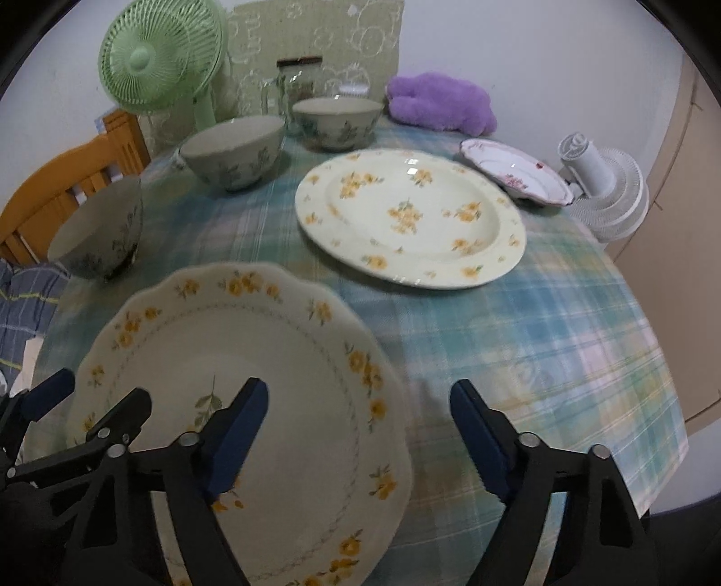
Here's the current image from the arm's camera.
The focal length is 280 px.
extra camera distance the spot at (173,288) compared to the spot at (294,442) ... 0.027 m
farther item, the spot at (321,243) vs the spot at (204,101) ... the spot at (204,101)
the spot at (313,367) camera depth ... 0.150 m
